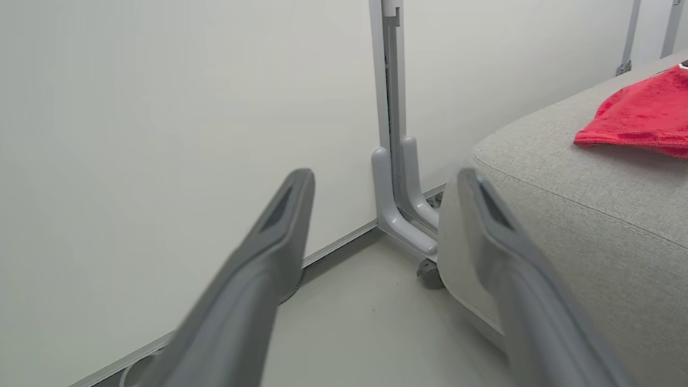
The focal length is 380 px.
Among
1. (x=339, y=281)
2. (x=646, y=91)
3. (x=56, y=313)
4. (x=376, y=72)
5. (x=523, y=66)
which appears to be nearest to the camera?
(x=646, y=91)

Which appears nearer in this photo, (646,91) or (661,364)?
(661,364)

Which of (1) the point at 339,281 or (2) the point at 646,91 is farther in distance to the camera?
(1) the point at 339,281

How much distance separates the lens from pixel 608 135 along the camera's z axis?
1.233 ft

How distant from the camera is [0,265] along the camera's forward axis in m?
0.491

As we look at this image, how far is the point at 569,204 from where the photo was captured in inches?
14.50

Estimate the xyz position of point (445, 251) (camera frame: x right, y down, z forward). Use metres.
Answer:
(0.151, 0.085, 0.554)

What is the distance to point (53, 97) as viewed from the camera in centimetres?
44.9

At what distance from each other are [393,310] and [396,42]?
0.497 meters

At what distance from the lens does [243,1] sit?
50.8cm

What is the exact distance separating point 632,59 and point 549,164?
4.305 feet

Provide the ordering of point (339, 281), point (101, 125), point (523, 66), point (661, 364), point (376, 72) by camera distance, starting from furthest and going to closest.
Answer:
point (523, 66), point (339, 281), point (376, 72), point (101, 125), point (661, 364)

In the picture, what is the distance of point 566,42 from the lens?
0.986 meters

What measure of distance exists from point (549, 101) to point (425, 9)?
61.4cm

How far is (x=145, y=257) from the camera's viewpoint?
22.99 inches

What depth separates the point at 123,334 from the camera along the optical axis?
2.006 ft

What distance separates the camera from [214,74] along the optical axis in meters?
0.528

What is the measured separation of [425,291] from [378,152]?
0.285 metres

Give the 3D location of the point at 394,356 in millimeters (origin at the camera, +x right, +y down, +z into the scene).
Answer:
(85, 265, 637)

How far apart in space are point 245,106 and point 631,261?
20.30 inches

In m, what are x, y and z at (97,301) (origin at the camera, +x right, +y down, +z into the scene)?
(-0.333, 0.146, 0.572)

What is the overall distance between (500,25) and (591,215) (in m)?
0.623

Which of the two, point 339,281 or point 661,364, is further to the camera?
point 339,281
